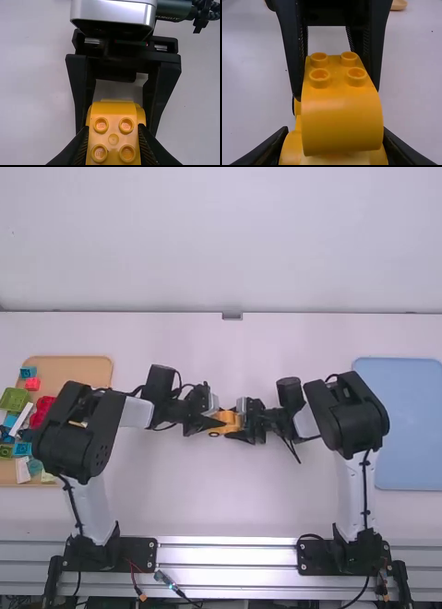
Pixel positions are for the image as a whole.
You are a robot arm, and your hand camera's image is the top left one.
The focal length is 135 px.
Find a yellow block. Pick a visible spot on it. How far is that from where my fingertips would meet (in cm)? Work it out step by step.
Where the fingertips would meet: pixel (113, 132), depth: about 9.5 cm
Yellow block: pixel (113, 132), depth: about 8.4 cm
Ahead = object depth - fingertip depth = 8.4 - 9.5 = -1.1 cm
Right of the fingertips: about 0.0 cm
Down from the fingertips: about -0.4 cm
Total distance = sqrt(ahead^2 + right^2 + down^2) = sqrt((-1.1)^2 + 0.0^2 + (-0.4)^2) = 1.2 cm
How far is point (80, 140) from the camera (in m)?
0.070
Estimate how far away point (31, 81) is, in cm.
18.7
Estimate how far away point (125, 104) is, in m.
0.098
